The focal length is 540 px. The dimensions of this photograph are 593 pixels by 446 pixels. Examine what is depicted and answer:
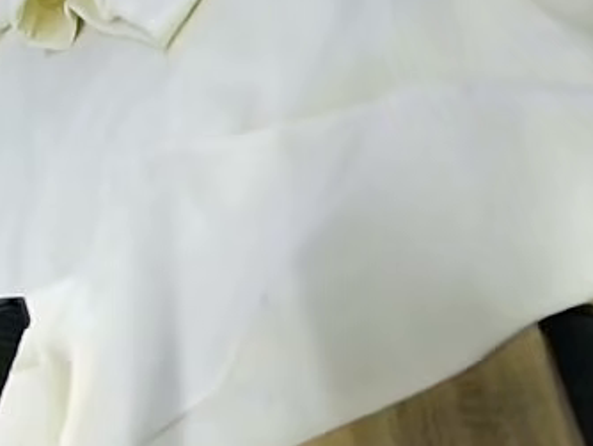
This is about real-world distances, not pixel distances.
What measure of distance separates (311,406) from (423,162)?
5.5cm

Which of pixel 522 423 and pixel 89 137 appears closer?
pixel 522 423

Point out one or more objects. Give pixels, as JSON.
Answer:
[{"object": "T-shirt", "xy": [320, 144]}]

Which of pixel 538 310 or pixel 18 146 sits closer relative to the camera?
pixel 538 310

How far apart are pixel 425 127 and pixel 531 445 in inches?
2.44

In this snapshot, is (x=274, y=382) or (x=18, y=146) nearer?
(x=274, y=382)

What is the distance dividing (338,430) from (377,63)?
8.2 cm

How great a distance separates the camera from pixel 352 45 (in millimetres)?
136

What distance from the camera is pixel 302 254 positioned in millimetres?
118

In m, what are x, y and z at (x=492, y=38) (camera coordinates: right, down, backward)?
(0.041, -0.038, -0.116)

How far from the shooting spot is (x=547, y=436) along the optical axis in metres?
0.092

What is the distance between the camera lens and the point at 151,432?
0.139 m

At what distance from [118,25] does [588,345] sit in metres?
0.191

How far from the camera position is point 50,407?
0.526ft

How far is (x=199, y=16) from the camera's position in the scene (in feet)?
0.603

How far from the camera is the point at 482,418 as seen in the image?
0.095m

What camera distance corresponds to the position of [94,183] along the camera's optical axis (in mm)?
187

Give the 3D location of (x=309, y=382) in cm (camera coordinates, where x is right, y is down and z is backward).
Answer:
(0.3, 3.4, -11.1)
